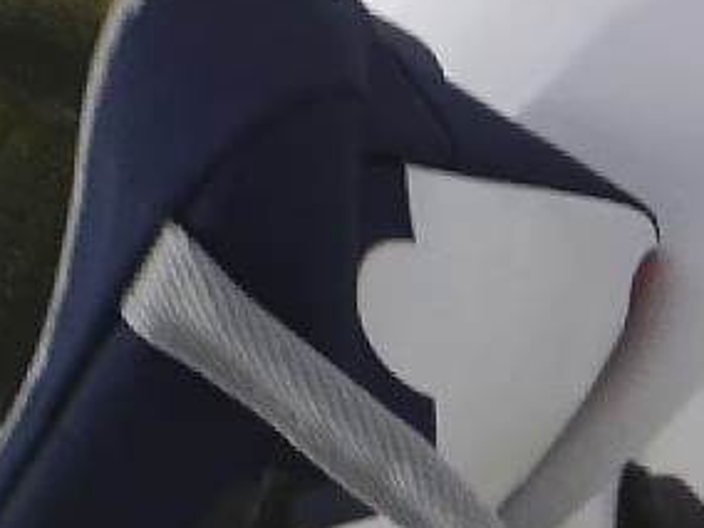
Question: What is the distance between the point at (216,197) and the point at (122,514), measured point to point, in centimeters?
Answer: 6.3cm

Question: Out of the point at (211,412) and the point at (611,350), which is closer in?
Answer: the point at (211,412)

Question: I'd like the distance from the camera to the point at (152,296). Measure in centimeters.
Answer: 21.0cm

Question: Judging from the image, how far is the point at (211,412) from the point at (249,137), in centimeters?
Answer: 5.1cm

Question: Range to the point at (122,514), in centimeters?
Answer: 22.9cm

